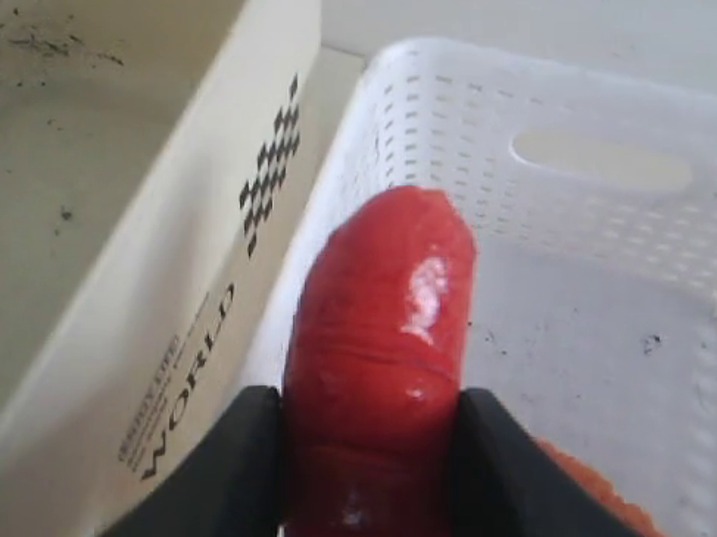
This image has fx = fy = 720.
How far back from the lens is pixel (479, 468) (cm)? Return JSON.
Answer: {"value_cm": 9.1}
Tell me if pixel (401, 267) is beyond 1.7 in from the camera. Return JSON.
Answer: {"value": true}
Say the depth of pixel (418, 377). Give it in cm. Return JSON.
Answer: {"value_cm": 10.1}
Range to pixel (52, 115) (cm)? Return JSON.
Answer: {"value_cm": 30.0}
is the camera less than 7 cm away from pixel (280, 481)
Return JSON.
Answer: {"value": false}
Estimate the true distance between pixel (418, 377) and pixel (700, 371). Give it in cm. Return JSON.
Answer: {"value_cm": 18.1}
